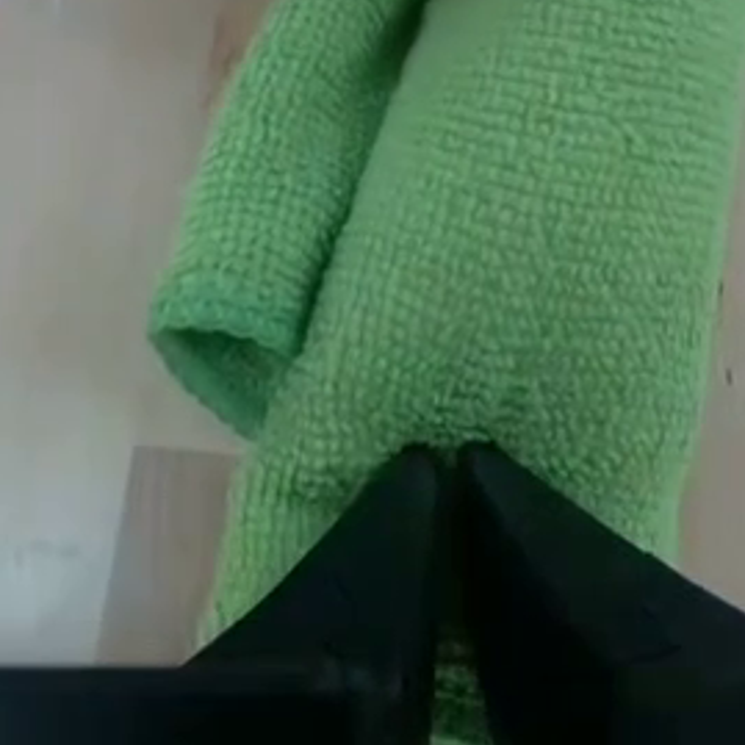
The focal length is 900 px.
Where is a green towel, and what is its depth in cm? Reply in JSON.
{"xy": [441, 281], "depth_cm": 10.2}
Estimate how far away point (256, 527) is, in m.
0.099
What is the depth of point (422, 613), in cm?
7.1
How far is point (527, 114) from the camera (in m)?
0.105
